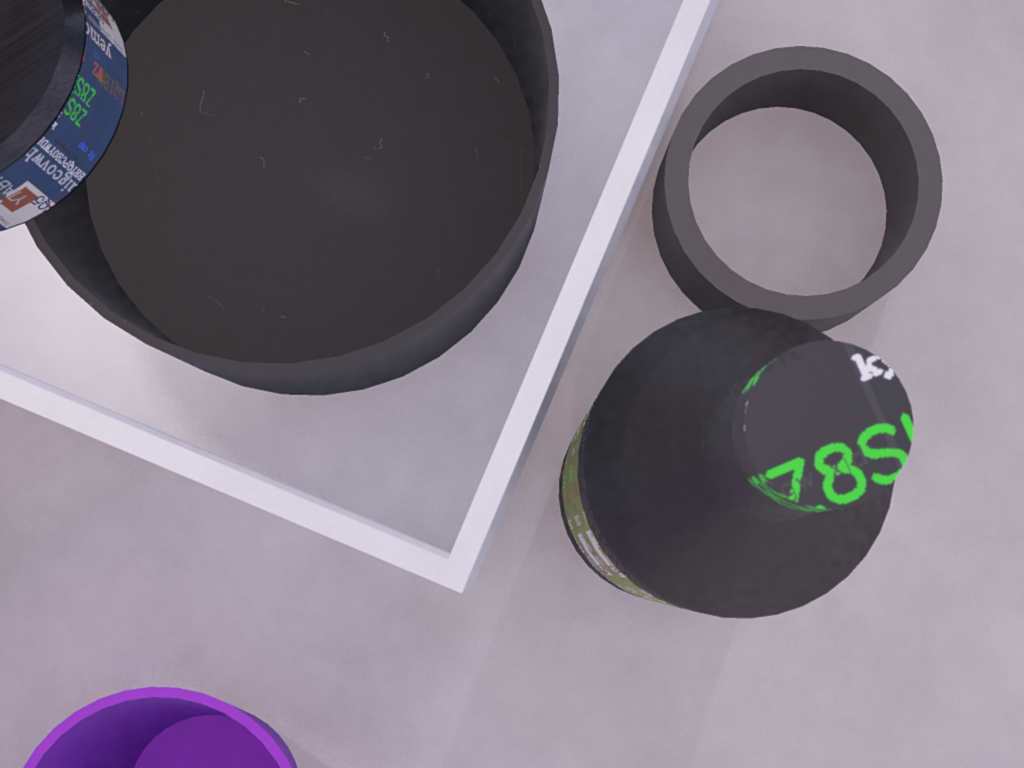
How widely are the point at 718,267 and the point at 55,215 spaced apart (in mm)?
214

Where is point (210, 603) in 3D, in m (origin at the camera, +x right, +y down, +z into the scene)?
(-0.105, 0.076, 0.599)

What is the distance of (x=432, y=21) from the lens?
2.014 feet

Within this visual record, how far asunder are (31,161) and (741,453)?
243 millimetres

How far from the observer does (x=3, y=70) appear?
1.542 feet

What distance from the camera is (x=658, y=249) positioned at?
2.011ft

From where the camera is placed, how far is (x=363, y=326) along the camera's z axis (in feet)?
1.977

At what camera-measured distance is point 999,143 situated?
0.618 m

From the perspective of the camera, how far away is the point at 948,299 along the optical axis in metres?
0.612

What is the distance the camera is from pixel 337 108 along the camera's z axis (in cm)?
61.1

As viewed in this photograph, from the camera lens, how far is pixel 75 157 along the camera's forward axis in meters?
0.481

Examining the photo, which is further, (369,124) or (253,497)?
(369,124)

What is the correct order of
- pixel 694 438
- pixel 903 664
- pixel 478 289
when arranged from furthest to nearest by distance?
pixel 903 664 > pixel 478 289 > pixel 694 438

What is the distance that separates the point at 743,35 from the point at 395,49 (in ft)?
0.412

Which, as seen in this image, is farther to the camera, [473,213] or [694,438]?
[473,213]

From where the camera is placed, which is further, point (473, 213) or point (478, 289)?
point (473, 213)

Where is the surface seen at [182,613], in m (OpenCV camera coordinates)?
(-0.115, 0.080, 0.599)

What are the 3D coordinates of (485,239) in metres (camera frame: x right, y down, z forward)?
(-0.009, -0.051, 0.606)

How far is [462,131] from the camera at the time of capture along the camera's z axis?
610mm

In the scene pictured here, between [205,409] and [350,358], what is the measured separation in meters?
0.112

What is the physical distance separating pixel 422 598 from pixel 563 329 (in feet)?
0.765

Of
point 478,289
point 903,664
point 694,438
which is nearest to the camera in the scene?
point 694,438

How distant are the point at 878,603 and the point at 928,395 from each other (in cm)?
7.5
